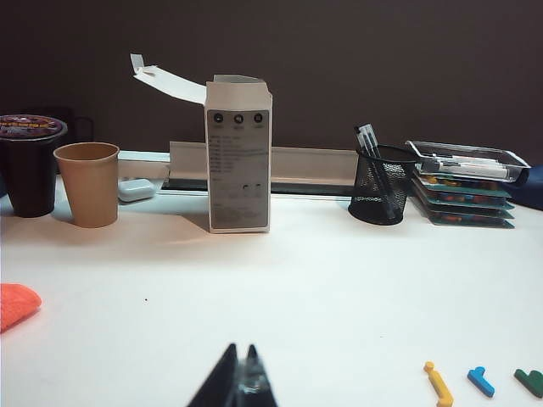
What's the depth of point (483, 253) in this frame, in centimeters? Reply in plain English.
From where the picture was taken, point (483, 253) is about 51 centimeters away.
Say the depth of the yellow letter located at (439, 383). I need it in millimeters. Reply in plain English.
The range from the camera to the yellow letter located at (439, 383) is 304 millimeters.
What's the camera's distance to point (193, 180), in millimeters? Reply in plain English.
The distance between the lens and point (193, 180) is 666 millimeters.
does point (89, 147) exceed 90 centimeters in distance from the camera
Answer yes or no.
No.
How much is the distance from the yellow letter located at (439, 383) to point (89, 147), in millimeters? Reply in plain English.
The straight-line distance between the yellow letter located at (439, 383) and point (89, 147) is 474 millimeters.
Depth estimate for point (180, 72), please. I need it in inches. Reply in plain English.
Seen from the camera, point (180, 72) lies at a depth of 26 inches.
